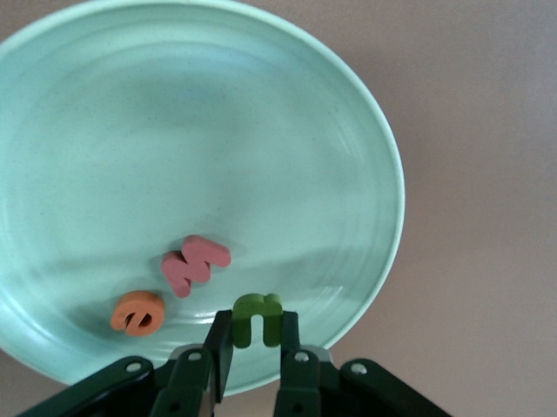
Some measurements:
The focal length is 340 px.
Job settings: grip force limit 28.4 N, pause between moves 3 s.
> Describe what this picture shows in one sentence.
A black gripper holds a small green letter-shaped piece over a pale mint plate with a pink and an orange letter-shaped piece on it, all on a plain brownish surface.
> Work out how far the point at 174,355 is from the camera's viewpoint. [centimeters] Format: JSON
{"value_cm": 12.5}
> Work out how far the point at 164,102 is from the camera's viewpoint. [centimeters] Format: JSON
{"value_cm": 14.3}
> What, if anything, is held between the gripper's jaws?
The gripper is holding a green piece shaped like a lowercase letter n.
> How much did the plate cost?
Can't tell from the photo.
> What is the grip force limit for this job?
The grip force limit is 28.4 N.
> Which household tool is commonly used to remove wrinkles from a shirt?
A clothes iron
